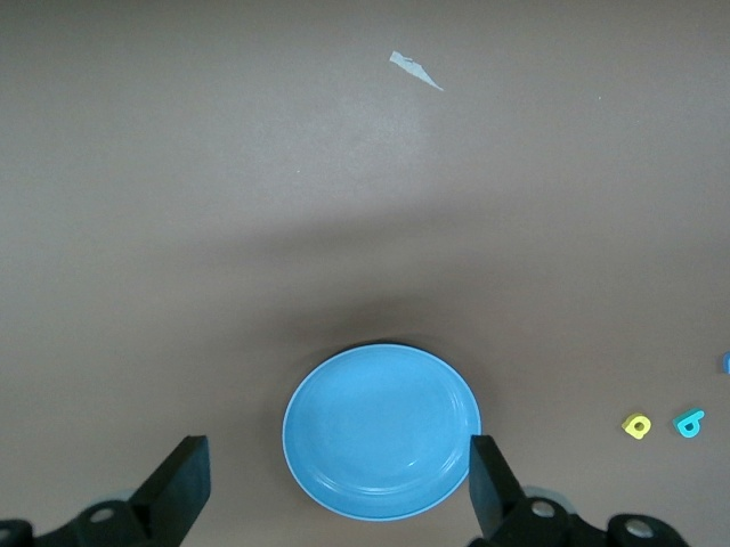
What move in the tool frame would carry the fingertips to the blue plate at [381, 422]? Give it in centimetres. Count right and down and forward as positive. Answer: [+2.3, +11.1, +28.3]
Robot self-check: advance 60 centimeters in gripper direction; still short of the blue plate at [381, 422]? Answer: no
